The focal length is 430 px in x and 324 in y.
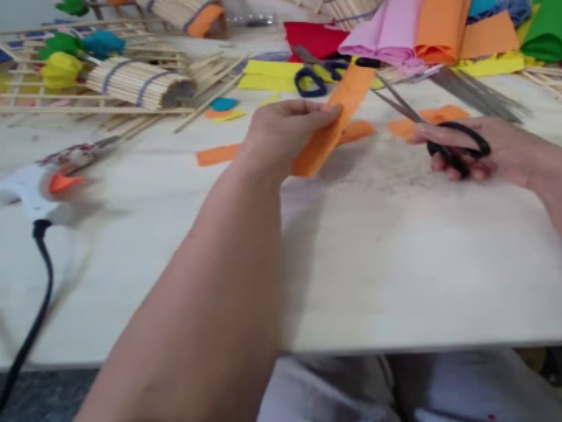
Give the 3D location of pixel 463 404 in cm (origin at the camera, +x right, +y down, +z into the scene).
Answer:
(17.3, 23.5, 43.3)

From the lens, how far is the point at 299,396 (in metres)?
0.428

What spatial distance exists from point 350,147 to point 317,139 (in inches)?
3.18

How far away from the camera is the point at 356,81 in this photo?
0.377 metres

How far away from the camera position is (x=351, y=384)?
1.465 ft

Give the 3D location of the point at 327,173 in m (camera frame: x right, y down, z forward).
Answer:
(0.045, -0.047, 0.412)

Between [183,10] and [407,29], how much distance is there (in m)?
0.357

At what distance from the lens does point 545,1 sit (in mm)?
503

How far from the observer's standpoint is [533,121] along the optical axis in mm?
413

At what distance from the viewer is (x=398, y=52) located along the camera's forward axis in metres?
0.516

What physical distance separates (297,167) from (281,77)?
263 millimetres

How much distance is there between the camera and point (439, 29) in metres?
0.495

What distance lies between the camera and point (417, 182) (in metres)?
0.382

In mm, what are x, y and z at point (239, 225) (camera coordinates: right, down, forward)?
(-25, 10, 302)

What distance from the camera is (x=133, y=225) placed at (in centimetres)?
41.5

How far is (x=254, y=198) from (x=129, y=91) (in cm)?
29.7
